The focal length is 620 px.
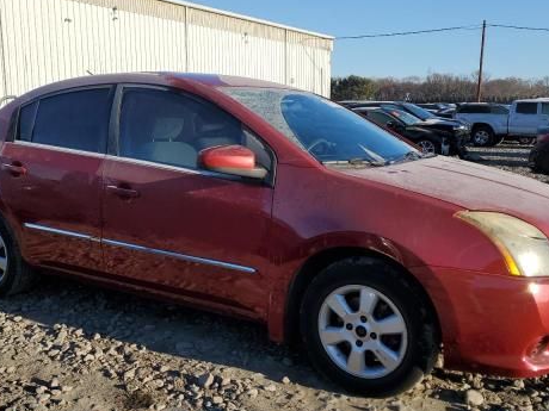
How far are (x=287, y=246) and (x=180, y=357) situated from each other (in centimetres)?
98

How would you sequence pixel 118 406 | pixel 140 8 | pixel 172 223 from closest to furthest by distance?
pixel 118 406
pixel 172 223
pixel 140 8

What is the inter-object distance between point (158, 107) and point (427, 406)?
2.32m

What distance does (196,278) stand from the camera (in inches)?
141

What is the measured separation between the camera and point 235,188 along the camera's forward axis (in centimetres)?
340

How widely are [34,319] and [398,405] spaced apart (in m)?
2.53

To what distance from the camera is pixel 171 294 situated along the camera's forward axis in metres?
3.75

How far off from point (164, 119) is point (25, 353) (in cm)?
162

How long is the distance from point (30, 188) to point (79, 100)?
0.69m

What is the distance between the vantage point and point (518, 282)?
9.23 ft

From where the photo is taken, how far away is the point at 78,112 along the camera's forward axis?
422 cm

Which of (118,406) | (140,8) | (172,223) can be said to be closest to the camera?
(118,406)

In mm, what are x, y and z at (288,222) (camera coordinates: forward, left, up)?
(3230, -70, -87)

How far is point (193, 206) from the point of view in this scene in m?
3.52

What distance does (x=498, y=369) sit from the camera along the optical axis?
2.91 meters

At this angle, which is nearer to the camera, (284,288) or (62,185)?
(284,288)

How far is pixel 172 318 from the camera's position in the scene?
4.21 m

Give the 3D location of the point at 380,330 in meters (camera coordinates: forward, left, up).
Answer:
(3.04, -0.52, -0.61)

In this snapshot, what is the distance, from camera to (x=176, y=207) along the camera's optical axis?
3588 millimetres

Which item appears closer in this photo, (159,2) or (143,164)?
(143,164)

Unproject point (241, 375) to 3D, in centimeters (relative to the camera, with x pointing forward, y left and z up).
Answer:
(337, 18, -93)

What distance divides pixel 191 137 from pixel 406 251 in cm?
148
